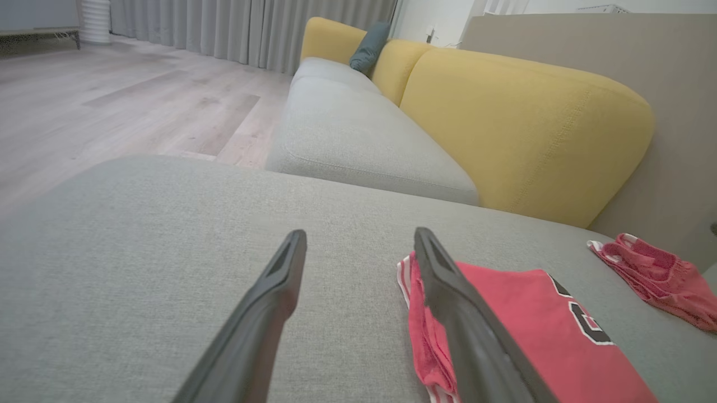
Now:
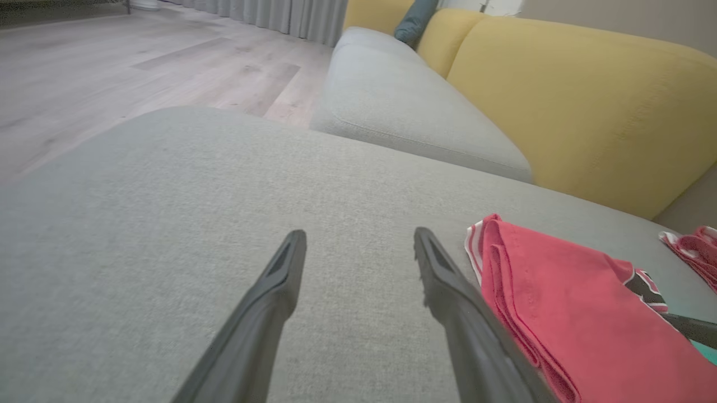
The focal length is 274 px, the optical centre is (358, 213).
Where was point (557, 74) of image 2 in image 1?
[492, 102]
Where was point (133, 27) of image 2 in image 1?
[83, 63]
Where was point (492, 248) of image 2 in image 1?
[417, 282]
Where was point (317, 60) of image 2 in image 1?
[277, 89]
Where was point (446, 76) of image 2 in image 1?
[399, 104]
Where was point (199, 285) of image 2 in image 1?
[145, 347]
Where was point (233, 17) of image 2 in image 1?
[190, 49]
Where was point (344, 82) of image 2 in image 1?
[299, 117]
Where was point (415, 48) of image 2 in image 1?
[370, 76]
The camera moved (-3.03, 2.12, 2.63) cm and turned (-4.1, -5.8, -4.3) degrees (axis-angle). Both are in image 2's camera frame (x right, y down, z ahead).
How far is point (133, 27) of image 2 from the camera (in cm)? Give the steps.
In image 1: (83, 63)
Lens distortion: too large to triangulate
Depth by eye ~ 189.7 cm
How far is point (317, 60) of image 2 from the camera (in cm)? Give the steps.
In image 1: (277, 89)
Lens distortion: small
With the camera's turn undone = (277, 89) rotated by (4.1, 5.8, 4.3) degrees = (314, 63)
Disparity in x = 314 - 317 = -3 px, too small to triangulate
Depth by eye ~ 252.9 cm
